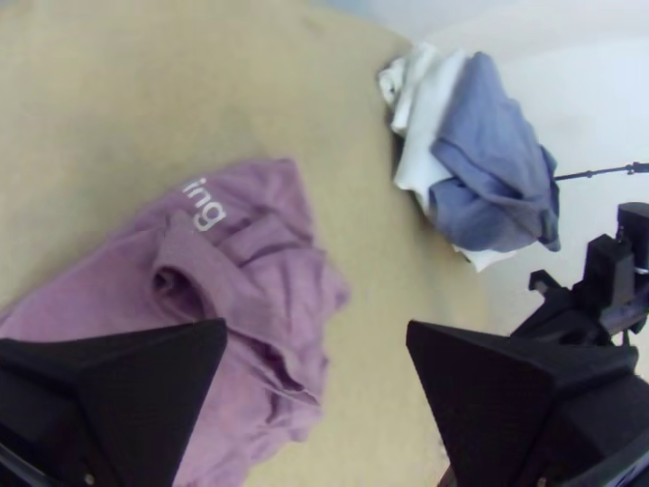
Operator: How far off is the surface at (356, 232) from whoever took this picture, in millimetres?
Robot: That's 297 mm.
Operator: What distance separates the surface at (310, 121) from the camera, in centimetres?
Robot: Looks like 27.1 cm.
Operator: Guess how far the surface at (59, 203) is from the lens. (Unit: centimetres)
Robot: Roughly 12.5 cm from the viewpoint.
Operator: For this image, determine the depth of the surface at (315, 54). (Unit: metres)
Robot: Around 0.286 m.
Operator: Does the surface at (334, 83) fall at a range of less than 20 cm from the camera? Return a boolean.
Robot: false
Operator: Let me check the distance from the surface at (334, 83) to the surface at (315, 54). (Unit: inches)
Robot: Somewhere around 1.5 in.
